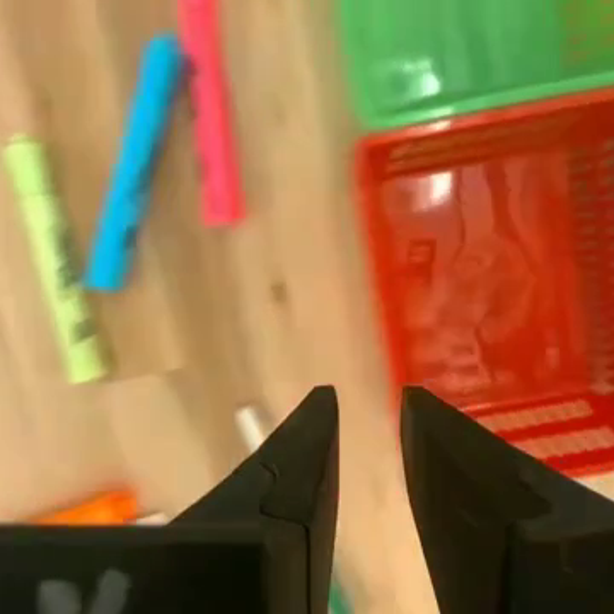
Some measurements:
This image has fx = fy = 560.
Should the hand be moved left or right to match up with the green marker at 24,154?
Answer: Left.
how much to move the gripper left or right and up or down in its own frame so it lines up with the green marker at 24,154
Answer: Left 146 mm and up 34 mm.
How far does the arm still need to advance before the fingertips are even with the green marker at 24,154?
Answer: 169 mm.
